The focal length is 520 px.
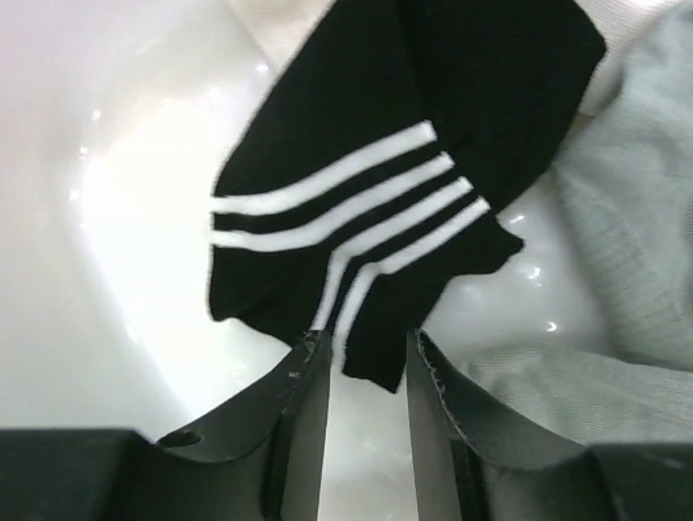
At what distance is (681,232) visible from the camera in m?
0.12

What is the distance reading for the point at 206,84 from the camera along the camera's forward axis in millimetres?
169

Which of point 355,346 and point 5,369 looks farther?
point 5,369

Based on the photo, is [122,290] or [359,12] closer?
[359,12]

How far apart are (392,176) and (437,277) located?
3.2 cm

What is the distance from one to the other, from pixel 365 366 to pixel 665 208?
92 millimetres

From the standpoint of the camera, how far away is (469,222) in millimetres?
131

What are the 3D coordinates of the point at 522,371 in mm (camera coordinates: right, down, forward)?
(51, 32, 148)

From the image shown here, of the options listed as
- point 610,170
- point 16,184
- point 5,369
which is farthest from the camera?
point 5,369

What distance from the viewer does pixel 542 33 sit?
0.11 meters

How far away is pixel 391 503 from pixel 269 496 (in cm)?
13.5

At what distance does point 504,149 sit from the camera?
0.12 metres

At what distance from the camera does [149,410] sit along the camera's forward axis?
0.622 feet

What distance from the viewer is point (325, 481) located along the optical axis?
7.43 inches

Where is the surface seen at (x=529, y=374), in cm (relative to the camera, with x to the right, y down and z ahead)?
(5.3, 3.3, 14.7)

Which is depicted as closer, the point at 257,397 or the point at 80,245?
the point at 257,397

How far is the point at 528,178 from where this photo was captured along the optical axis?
4.86 inches

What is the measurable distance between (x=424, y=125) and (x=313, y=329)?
0.07m

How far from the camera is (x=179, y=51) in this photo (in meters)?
0.17

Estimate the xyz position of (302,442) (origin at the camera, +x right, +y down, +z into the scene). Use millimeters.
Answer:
(-8, 32, 89)

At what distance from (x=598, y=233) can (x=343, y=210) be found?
0.07 m

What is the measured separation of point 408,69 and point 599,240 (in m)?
0.06

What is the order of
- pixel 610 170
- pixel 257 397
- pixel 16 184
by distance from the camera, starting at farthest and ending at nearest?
pixel 16 184 > pixel 610 170 > pixel 257 397
